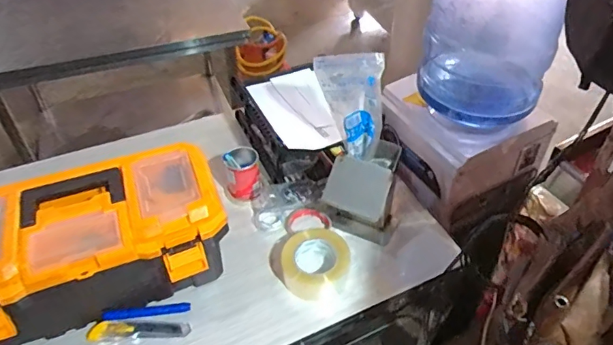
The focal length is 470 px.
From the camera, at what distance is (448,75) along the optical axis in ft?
3.245

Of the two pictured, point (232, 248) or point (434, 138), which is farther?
point (434, 138)

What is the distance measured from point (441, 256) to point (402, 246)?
8.2 cm

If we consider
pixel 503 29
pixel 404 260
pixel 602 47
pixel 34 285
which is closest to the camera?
pixel 602 47

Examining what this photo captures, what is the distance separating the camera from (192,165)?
0.816 m

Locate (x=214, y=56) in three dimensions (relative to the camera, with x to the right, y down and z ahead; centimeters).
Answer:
(-53.1, -67.5, 274.0)

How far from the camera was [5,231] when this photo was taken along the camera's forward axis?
2.407 feet

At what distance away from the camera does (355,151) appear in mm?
887

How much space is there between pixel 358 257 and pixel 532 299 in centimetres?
38.0

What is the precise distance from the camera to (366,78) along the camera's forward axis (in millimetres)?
812

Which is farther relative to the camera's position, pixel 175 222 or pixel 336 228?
pixel 336 228

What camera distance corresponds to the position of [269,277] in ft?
2.946

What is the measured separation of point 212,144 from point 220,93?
4.771ft

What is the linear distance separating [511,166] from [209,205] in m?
0.695

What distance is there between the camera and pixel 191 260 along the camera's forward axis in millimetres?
760

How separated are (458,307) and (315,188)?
41.8cm

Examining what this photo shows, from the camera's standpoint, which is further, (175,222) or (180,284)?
(180,284)

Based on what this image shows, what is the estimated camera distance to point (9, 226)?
739 mm

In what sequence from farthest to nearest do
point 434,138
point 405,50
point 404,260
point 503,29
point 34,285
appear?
1. point 405,50
2. point 434,138
3. point 404,260
4. point 503,29
5. point 34,285

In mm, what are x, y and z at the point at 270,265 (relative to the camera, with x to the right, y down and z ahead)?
(-66, 176, 915)

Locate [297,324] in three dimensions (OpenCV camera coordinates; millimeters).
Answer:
(-13, 259, 831)

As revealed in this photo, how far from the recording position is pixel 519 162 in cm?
107.2

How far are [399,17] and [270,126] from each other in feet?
4.807
